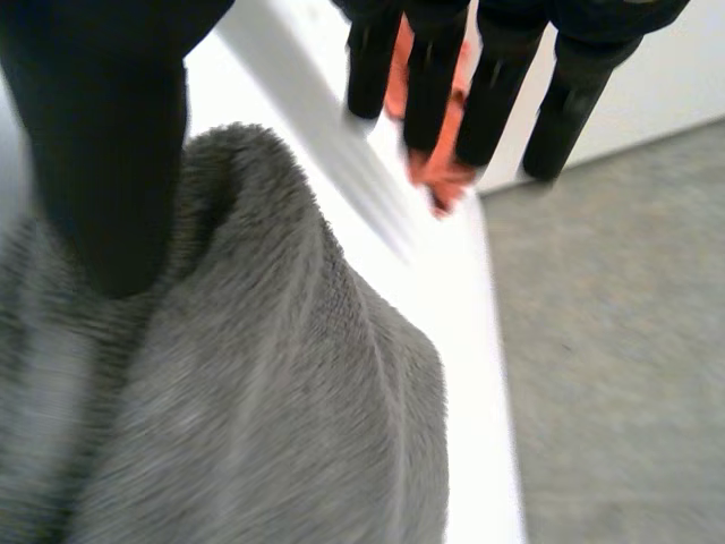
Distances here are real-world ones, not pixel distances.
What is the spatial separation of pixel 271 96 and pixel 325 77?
0.097 meters

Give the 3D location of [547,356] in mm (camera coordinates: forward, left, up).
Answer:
(705, -300, -140)

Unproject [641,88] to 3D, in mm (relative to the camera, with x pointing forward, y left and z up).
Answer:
(714, -457, 290)

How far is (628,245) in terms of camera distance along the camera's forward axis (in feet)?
2.394

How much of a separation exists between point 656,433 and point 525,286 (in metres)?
0.294

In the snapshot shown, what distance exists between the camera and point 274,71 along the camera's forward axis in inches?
12.40

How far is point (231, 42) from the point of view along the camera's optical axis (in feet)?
0.919

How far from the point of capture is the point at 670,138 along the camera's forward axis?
31.00 inches

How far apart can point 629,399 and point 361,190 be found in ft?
1.660

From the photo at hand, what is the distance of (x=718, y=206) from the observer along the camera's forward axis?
688 millimetres

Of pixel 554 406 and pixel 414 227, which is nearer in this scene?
pixel 414 227

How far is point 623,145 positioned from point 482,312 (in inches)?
17.02

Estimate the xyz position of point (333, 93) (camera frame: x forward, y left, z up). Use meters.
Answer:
(0.388, 0.022, 0.152)

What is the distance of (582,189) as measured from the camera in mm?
826

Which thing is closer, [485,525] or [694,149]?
[485,525]

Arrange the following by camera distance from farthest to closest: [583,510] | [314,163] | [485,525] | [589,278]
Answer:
1. [589,278]
2. [583,510]
3. [485,525]
4. [314,163]

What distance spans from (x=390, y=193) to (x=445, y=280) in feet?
0.498

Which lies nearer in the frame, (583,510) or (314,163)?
(314,163)

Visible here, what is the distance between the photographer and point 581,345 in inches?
27.08

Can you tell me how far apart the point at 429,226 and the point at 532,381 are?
33.7 cm

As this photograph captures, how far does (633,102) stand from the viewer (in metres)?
0.735

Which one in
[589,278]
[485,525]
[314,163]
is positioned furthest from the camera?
[589,278]

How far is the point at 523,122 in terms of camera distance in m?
0.775
